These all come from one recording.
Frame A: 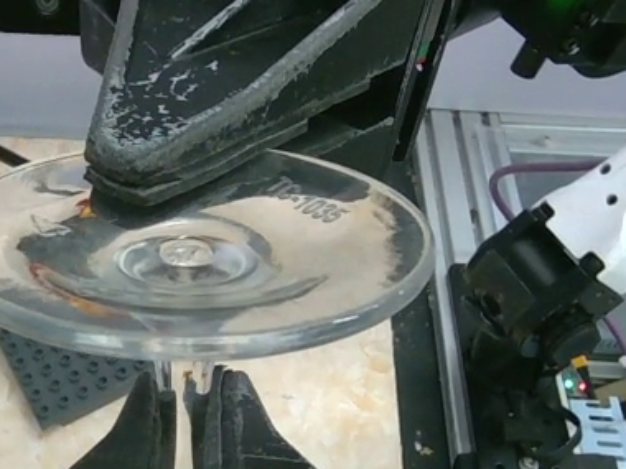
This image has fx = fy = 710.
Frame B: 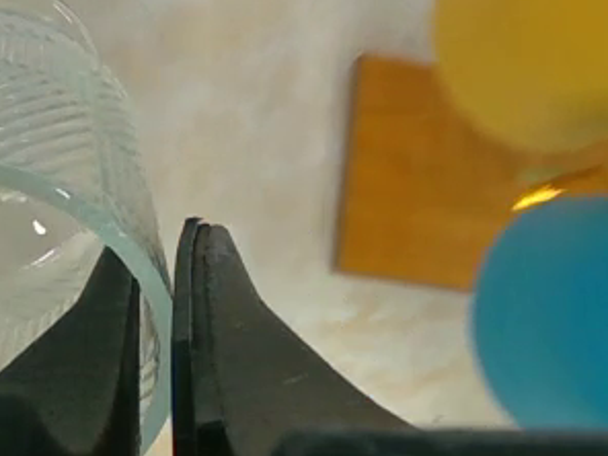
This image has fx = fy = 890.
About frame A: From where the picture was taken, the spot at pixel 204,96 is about 13 cm away.
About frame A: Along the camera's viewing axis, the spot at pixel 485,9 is 25 cm out.
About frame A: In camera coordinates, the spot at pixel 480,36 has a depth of 74 cm.
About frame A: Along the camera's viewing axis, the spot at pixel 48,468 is 48 cm out.
